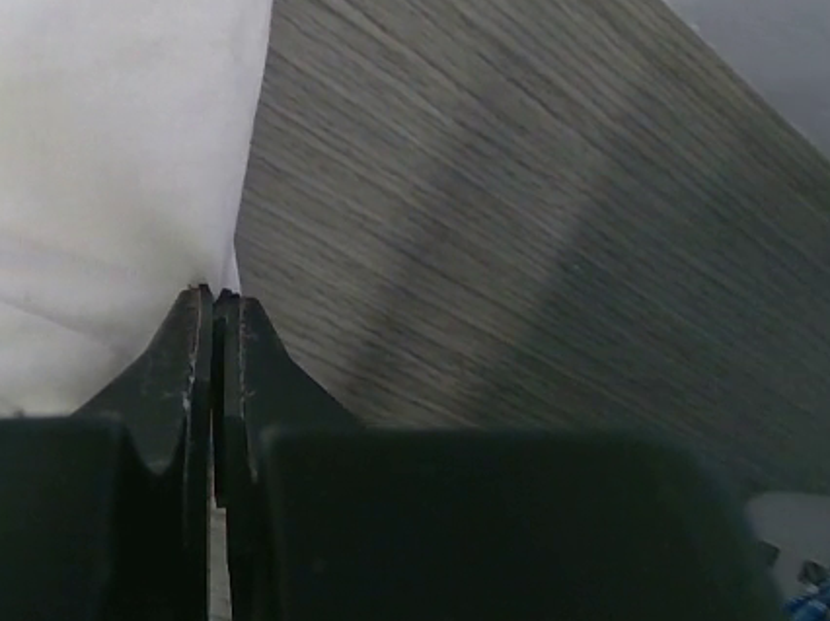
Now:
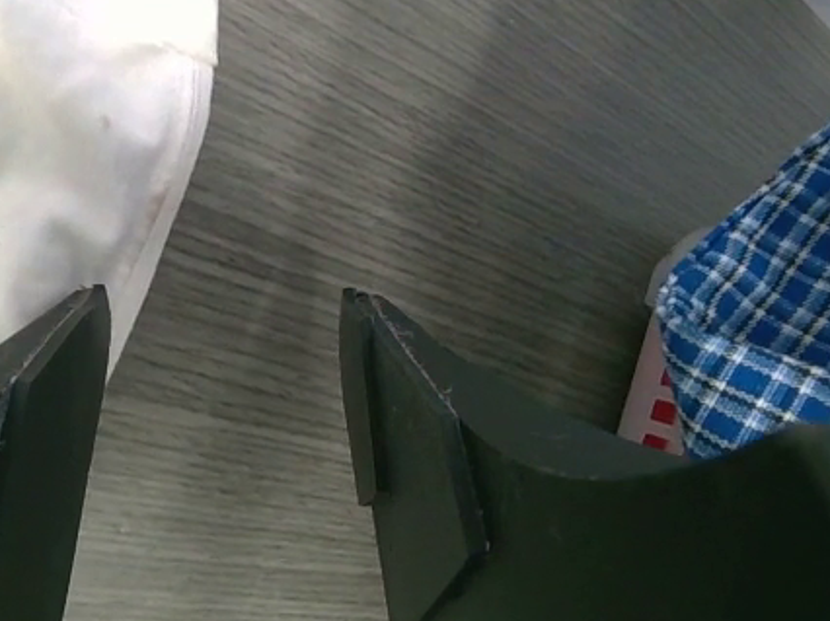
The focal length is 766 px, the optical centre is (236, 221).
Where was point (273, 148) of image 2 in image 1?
hidden
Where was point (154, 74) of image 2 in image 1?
hidden
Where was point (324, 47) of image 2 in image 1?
[372, 294]
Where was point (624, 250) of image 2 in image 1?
hidden
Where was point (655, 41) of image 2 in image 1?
[737, 287]
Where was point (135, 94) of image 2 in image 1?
hidden
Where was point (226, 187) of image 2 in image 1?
hidden
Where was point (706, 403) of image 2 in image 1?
moved
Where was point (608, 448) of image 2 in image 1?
on the gripper
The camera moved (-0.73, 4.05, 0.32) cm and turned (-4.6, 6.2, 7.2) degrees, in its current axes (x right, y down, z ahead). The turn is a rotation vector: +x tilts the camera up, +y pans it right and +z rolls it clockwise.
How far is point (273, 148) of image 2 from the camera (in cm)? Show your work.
In image 1: hidden, so can't triangulate
Estimated depth ≈ 17.5 cm
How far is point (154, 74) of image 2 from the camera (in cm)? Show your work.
In image 1: hidden, so can't triangulate
Estimated depth ≈ 16.1 cm
